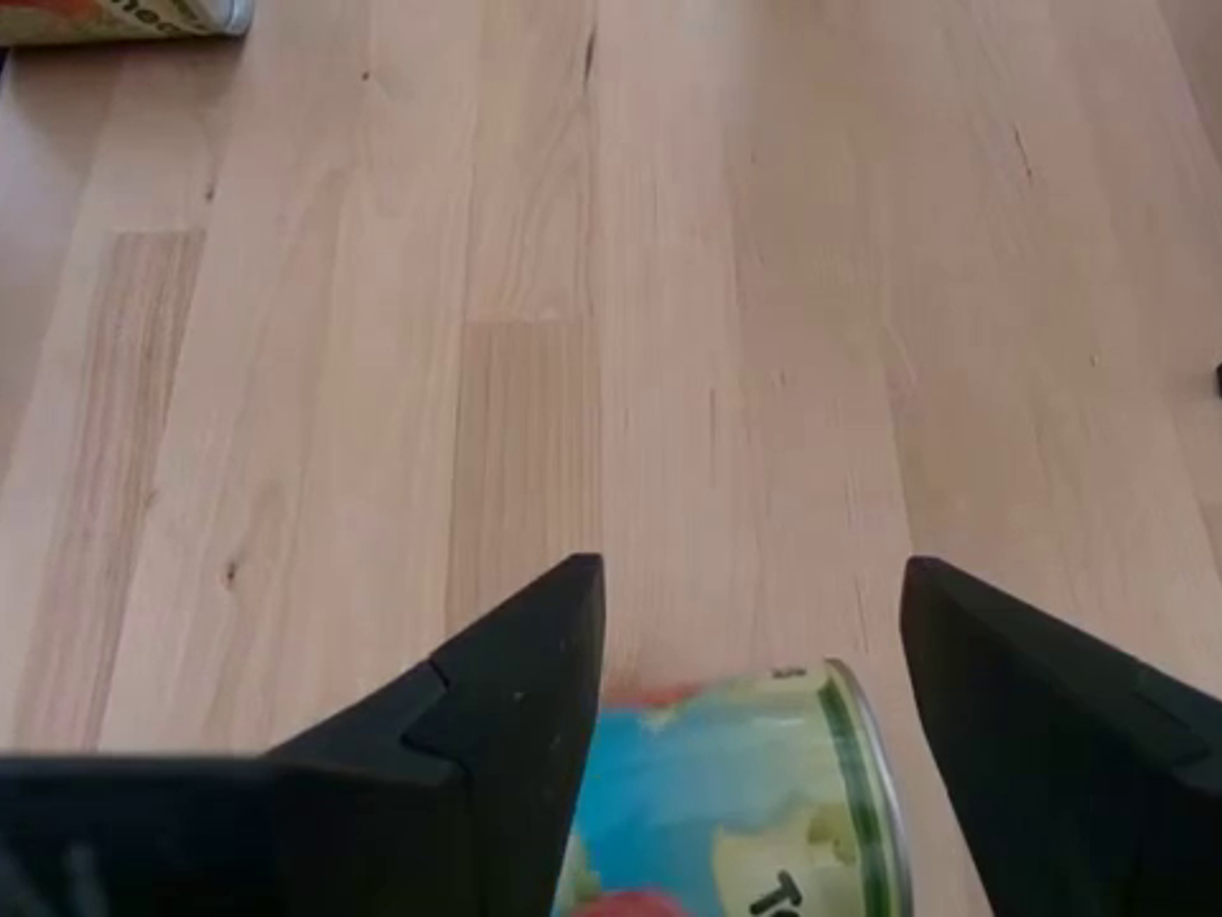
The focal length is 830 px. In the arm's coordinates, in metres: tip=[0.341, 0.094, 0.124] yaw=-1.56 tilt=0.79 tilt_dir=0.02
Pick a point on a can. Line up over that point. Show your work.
Can: pixel (734, 790)
Where the gripper would land: (732, 694)
Gap right in the image ≈ 0.000 m
Gap up in the image ≈ -0.021 m
Image right, in the arm's axes = (cos(yaw), sin(yaw)) = (cos(-1.56), sin(-1.56)) = (0.011, -1.000)
Image up, in the arm's axes = (-sin(yaw), cos(yaw)) = (1.000, 0.011)
Move = gap right · image right + gap up · image up = 0.000 · (0.011, -1.000) + (-0.021) · (1.000, 0.011) = (-0.021, 0.000) m
Goal = tip + move = (0.341, 0.094) + (-0.021, 0.000) = (0.320, 0.094) m
Distance to move = √((-0.021)² + 0.000²) = 0.021 m
Lined up already (within 0.02 m)? 0.021 ≥ 0.02, so no
